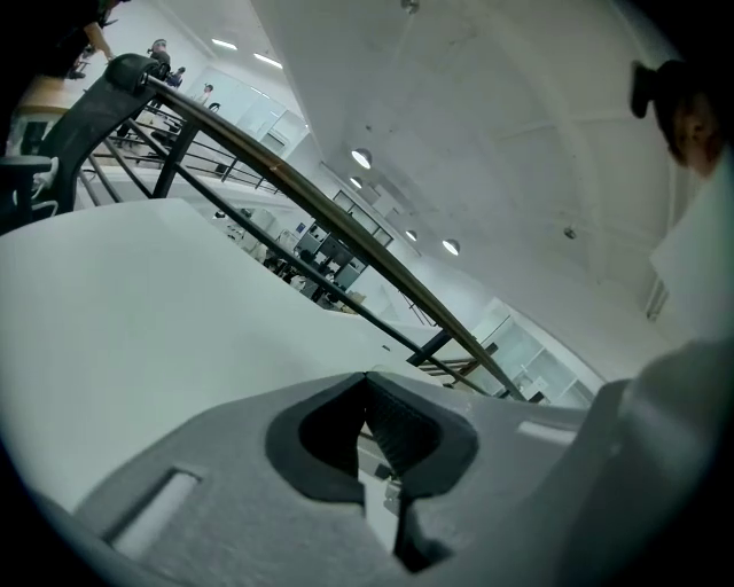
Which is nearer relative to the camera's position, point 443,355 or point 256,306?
point 256,306

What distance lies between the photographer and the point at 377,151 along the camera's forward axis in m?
3.973

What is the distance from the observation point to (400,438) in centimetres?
7.2

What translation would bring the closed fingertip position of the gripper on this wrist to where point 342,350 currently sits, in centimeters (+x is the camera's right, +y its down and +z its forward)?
(-7.4, 10.5, 33.3)

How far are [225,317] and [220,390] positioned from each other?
0.421 feet

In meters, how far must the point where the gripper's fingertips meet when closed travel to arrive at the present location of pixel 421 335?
2.816

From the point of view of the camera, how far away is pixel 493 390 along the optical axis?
3.503 metres

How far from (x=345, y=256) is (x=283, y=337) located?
7377 millimetres

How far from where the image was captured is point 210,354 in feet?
0.607

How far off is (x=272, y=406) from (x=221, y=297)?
1.000ft

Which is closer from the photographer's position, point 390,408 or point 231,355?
point 390,408

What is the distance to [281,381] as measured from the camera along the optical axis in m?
0.246

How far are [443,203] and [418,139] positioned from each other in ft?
5.879

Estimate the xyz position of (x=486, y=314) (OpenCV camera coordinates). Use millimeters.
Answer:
(3445, 690, 4385)

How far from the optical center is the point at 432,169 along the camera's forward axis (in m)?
3.390

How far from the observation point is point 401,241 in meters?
6.556

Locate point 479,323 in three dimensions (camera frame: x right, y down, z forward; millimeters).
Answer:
(3254, 957, 4438)

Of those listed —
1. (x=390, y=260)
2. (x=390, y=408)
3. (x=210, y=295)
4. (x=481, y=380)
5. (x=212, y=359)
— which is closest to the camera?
(x=390, y=408)

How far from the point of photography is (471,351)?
867mm

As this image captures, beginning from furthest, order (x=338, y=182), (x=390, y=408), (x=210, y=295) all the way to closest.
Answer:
(x=338, y=182)
(x=210, y=295)
(x=390, y=408)

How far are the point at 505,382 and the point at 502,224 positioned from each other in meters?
3.450

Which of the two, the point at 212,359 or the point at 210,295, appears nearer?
the point at 212,359

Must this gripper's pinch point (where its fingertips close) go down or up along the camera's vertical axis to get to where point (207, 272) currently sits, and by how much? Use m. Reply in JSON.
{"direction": "up", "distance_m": 0.090}

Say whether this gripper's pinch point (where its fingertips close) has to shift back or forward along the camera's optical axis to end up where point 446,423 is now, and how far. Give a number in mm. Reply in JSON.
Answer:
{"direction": "back", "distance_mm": 55}

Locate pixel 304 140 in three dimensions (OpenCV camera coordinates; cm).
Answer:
(-163.1, -392.9, 351.8)

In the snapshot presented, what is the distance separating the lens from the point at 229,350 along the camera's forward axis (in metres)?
0.215

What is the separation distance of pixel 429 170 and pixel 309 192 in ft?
14.076
